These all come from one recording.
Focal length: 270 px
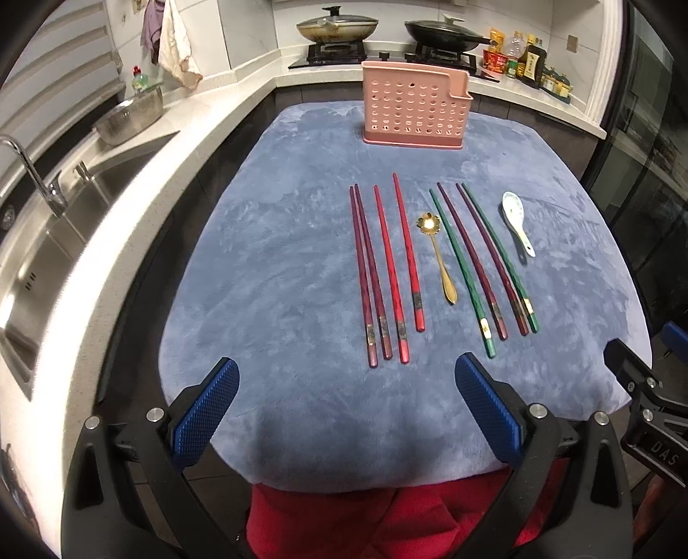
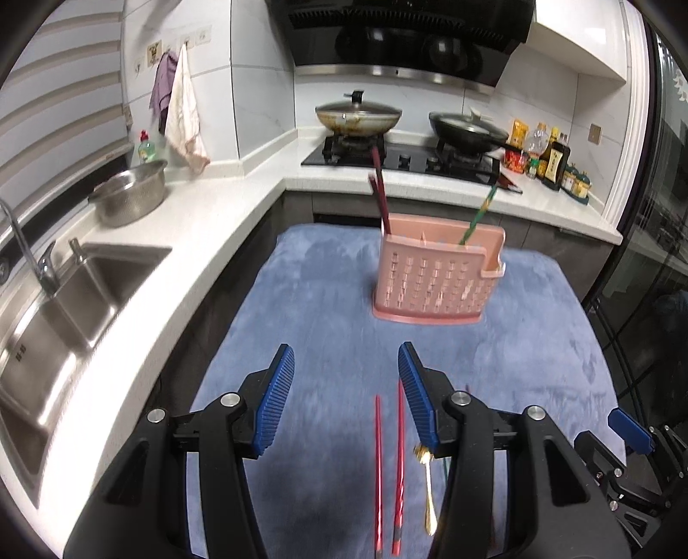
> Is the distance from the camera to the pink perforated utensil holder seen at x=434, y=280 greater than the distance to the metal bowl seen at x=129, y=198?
No.
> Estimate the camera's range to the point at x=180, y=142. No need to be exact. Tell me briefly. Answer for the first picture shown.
Somewhere near 39 centimetres.
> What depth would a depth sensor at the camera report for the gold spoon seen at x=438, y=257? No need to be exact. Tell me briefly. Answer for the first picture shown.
That's 28 centimetres.
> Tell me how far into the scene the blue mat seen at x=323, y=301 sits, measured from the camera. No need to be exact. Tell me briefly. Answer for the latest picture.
43 centimetres or so.
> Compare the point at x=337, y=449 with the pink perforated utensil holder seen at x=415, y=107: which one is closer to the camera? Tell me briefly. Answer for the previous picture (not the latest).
Going with the point at x=337, y=449.
